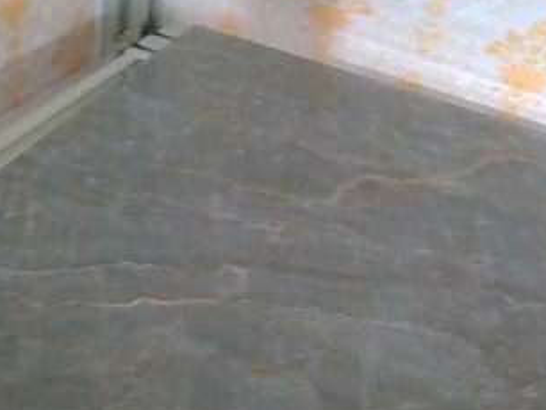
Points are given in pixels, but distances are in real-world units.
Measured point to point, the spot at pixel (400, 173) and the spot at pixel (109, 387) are 8.4 in apart.
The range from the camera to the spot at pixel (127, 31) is 21.2 in.
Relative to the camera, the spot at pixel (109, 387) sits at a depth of 9.3 in.
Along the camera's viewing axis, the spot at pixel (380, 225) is 13.6 in out.
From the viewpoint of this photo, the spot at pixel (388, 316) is 11.4 in away.
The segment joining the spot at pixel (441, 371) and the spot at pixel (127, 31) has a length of 14.8 in.
